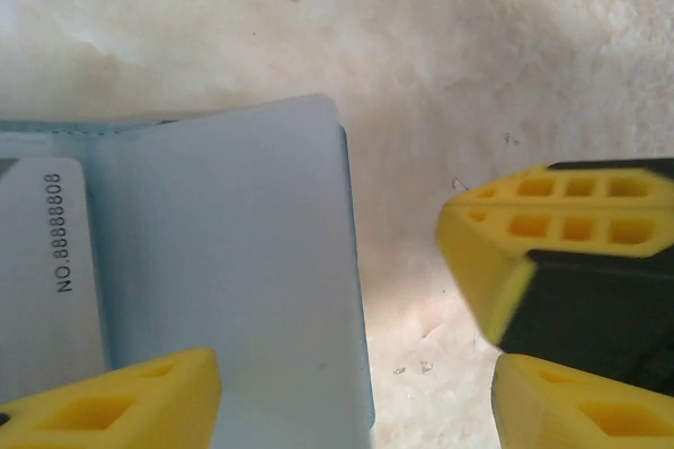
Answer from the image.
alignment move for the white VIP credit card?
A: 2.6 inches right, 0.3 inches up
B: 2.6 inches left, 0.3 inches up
B

